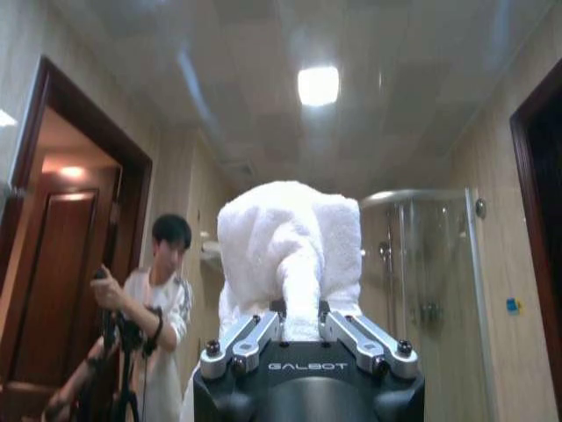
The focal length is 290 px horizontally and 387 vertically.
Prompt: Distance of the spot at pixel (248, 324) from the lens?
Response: Approx. 16.6 cm

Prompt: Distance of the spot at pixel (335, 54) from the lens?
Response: Approx. 152.5 cm

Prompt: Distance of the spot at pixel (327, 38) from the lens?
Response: Approx. 143.8 cm

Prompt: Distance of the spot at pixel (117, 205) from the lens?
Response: Approx. 190.7 cm

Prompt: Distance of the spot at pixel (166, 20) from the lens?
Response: Approx. 138.4 cm

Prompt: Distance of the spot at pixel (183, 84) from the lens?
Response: Approx. 174.1 cm

